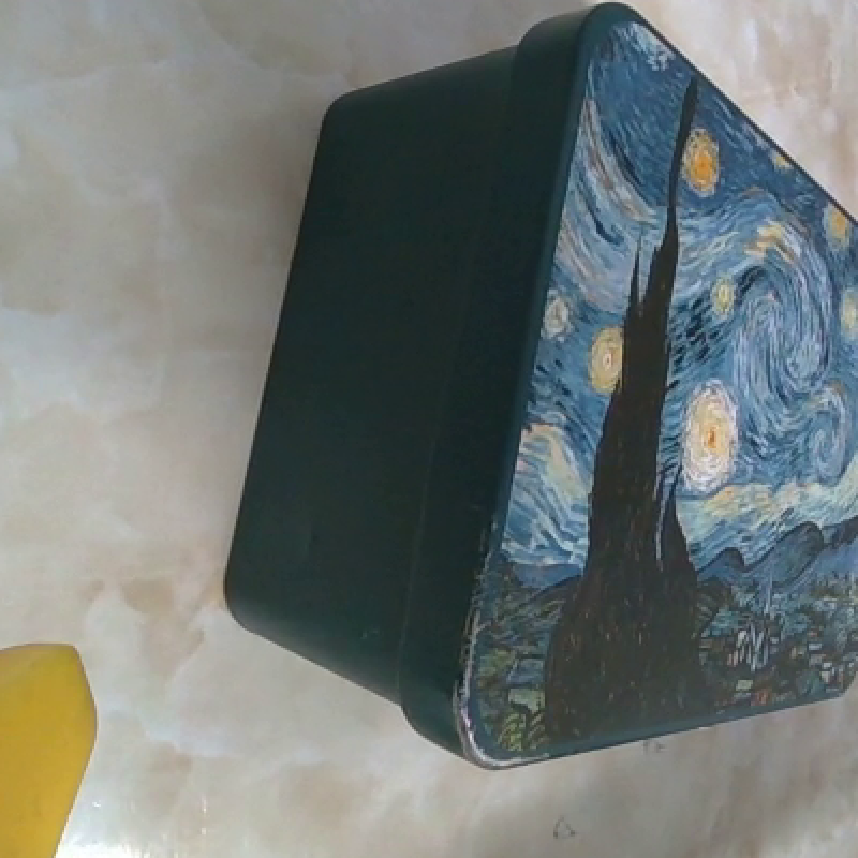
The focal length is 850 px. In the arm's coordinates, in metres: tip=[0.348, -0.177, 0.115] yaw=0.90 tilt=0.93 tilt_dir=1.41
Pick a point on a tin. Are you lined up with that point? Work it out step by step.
Tin: at (691, 402)
Where the gripper would land if it went straight down: (107, 547)
Gap right in the image ≈ 0.080 m
Gap up in the image ≈ 0.028 m
Image right, in the arm's axes = (cos(yaw), sin(yaw)) = (cos(0.90), sin(0.90)) = (0.622, 0.783)
Image up, in the arm's axes = (-sin(yaw), cos(yaw)) = (-0.783, 0.622)
Move = gap right × image right + gap up × image up = 0.080 × (0.622, 0.783) + 0.028 × (-0.783, 0.622) = (0.028, 0.080) m
Goal = tip + move = (0.348, -0.177) + (0.028, 0.080) = (0.376, -0.097) m
Distance to move = √(0.028² + 0.080²) = 0.085 m
Lined up (within 0.02 m)? 0.085 ≥ 0.02, so no
